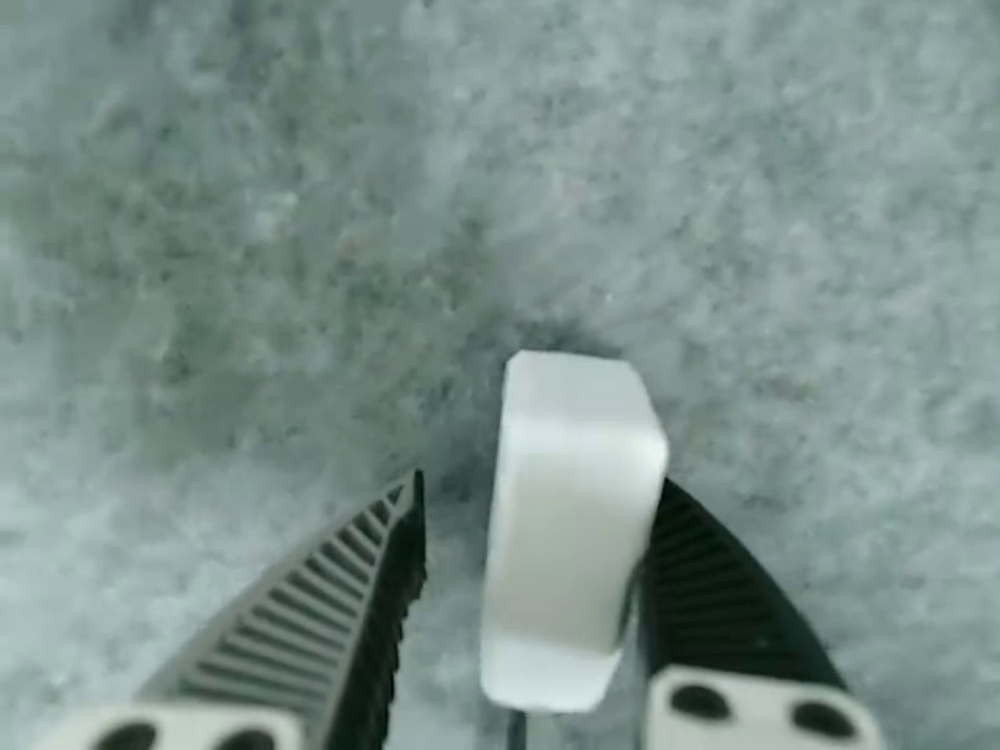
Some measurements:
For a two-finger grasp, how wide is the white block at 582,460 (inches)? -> roughly 0.9 inches
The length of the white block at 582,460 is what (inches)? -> Around 2.2 inches long.
